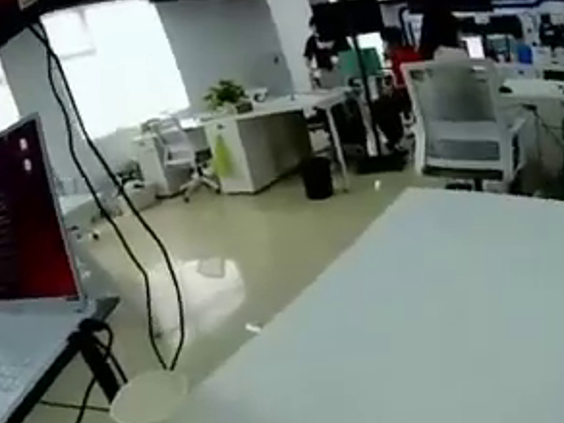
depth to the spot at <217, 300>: 7.1 ft
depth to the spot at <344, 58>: 11.9 ft
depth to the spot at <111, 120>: 14.8 ft
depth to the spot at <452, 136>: 6.0 ft
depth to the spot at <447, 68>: 5.6 ft
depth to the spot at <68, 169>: 13.6 ft
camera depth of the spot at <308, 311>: 1.8 ft
